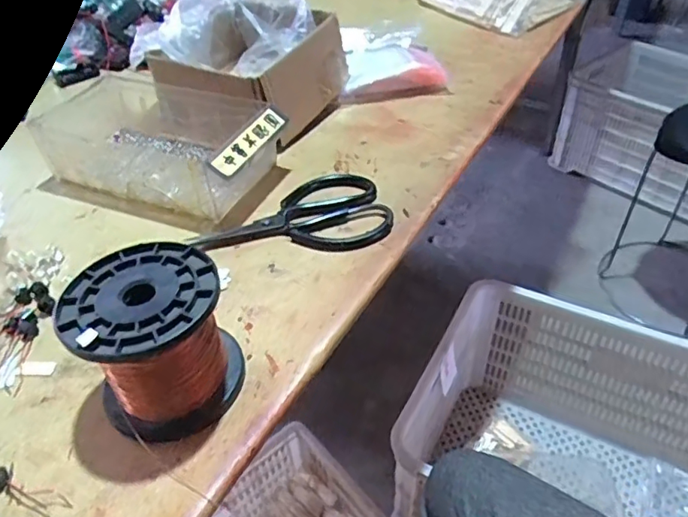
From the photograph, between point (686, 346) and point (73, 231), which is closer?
point (73, 231)

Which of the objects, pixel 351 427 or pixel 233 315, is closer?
pixel 233 315

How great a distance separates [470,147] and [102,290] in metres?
0.43

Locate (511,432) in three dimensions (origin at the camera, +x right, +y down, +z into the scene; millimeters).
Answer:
(341, 354, 1110)

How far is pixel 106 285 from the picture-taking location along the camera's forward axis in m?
0.34

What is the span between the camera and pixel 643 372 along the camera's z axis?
1.00 m

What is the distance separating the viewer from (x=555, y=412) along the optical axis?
1.17m

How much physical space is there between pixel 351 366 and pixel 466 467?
0.69 metres

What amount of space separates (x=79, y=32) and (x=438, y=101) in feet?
1.87

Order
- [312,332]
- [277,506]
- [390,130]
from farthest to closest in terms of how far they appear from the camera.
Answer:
[277,506]
[390,130]
[312,332]

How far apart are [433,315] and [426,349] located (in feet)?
0.38

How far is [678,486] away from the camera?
103.6 cm

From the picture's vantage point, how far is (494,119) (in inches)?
25.68

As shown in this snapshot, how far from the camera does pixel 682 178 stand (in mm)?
1633

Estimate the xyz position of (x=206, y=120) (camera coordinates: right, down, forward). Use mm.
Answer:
(-151, -152, 600)

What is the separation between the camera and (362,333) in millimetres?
1341

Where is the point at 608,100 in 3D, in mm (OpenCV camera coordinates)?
(822, -492, 1697)

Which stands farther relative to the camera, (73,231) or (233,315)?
(73,231)

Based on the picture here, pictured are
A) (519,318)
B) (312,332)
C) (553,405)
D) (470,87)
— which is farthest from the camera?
(553,405)

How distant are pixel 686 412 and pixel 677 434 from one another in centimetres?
6.4

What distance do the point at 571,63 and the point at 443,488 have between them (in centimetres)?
150.8

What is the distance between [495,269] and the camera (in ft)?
5.24

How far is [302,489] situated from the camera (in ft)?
2.99
